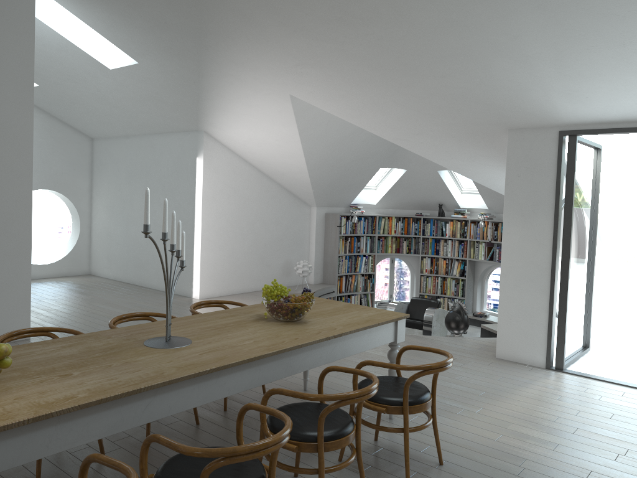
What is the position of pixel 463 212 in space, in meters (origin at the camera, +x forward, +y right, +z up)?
(10.76, 2.82, 0.19)

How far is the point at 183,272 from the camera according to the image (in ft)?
29.0

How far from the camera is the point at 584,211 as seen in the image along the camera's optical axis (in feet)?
41.9

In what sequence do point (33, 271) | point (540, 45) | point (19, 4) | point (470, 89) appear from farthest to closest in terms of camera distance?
point (33, 271), point (19, 4), point (470, 89), point (540, 45)

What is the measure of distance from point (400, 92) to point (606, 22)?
215 centimetres

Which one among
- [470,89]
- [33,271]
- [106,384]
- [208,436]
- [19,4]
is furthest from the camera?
[33,271]

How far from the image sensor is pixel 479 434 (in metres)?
3.94

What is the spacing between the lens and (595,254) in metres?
6.26

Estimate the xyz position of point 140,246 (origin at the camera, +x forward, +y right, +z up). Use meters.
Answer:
(9.59, -3.09, -0.42)

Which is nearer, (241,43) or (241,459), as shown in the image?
(241,459)

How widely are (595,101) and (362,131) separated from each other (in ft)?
12.4

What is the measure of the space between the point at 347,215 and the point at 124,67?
5.27 meters

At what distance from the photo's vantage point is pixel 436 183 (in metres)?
10.5

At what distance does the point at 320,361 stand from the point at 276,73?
12.4 ft

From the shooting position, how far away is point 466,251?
10775 mm

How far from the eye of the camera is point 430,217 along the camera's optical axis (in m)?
11.0

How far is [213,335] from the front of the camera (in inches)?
130

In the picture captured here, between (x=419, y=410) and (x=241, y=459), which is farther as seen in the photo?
(x=419, y=410)

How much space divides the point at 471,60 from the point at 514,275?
230cm

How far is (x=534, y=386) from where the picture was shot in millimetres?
5051

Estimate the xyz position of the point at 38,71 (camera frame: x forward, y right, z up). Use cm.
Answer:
(822, -418, 224)

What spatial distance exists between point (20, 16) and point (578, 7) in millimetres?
5320

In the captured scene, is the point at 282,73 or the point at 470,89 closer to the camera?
the point at 470,89
